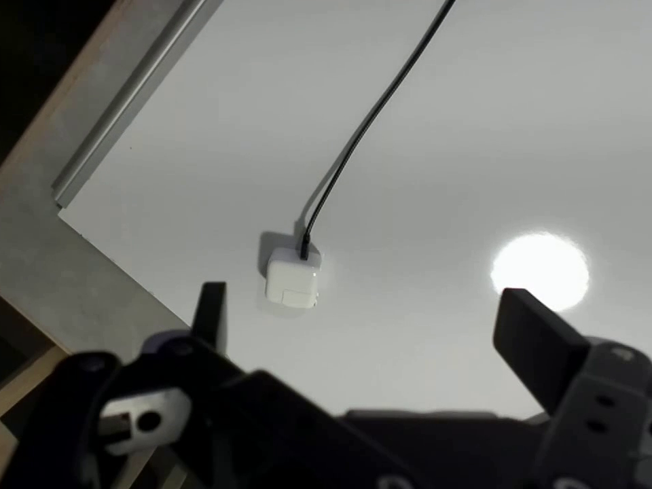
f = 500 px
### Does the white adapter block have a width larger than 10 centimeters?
nope

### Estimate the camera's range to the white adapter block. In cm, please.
42.2

